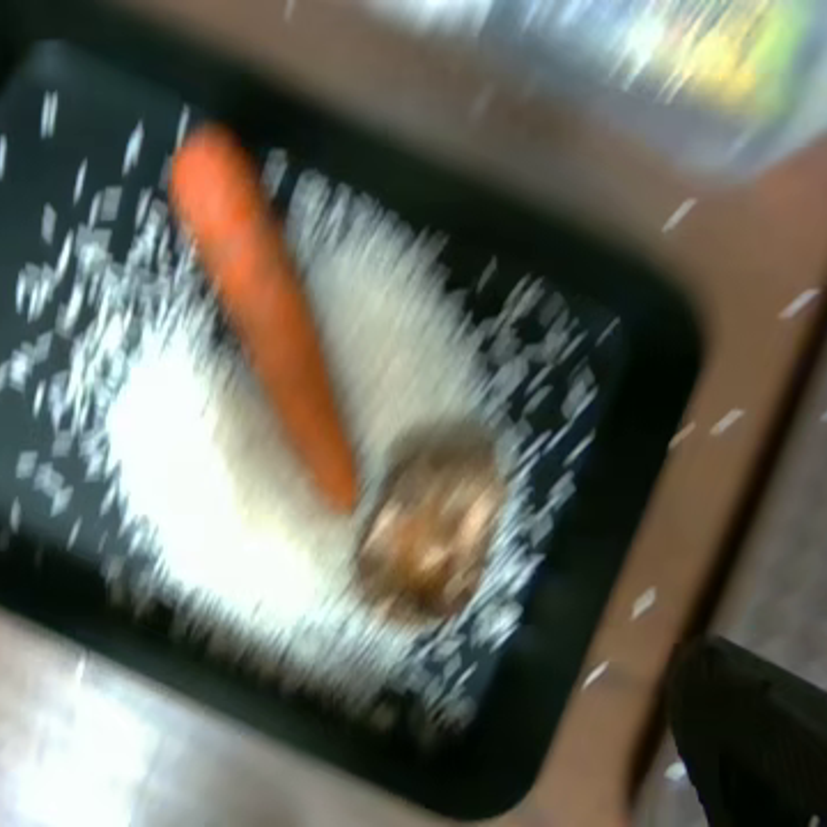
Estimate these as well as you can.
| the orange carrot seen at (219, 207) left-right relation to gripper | left |
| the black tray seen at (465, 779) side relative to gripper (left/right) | right |
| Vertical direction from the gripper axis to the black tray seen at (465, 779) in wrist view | down |
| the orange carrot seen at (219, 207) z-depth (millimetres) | 243 |
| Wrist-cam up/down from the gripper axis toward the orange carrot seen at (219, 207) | up |
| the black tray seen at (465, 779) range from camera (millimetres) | 246 |
